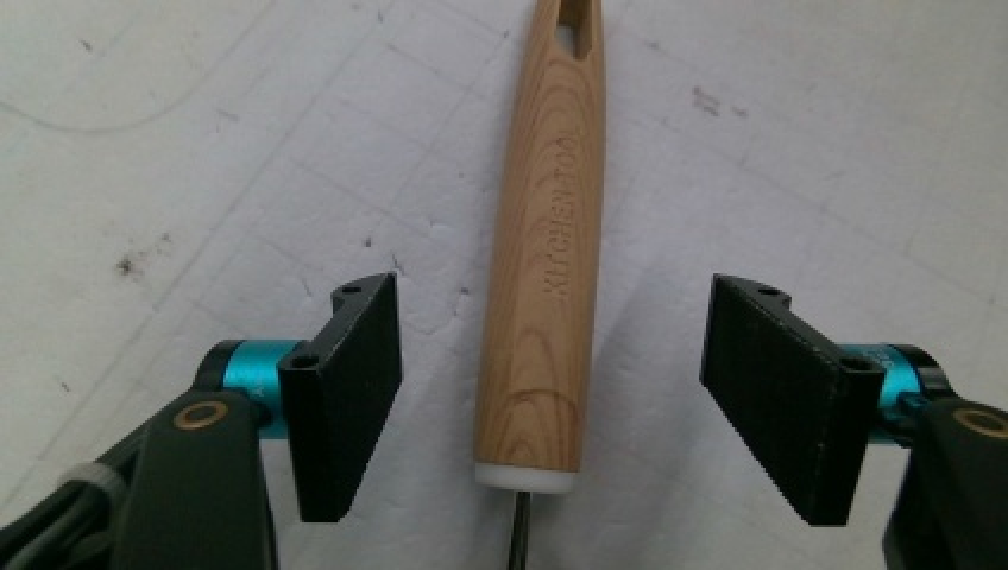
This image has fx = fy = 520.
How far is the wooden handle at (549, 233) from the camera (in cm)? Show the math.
Physical size ≈ 2.1 cm
Edges: (499, 228), (598, 238)
Size in the image = √((598 − 499)² + (238 − 228)²) = 100 px
Depth = focal length × physical size / size in the image = 520 × 2.1 / 100 = 10.9 cm
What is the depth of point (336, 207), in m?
0.123
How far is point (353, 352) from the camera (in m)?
0.075
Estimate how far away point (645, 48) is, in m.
0.140
